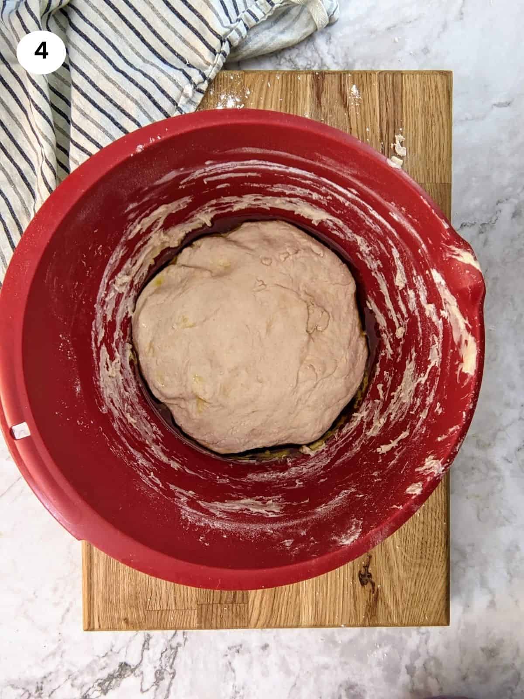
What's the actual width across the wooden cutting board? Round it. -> Roughly 0.27 m.
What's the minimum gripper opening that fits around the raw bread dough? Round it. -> Roughly 0.16 m.
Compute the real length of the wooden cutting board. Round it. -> Roughly 0.41 m.
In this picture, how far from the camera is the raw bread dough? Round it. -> Roughly 0.59 m.
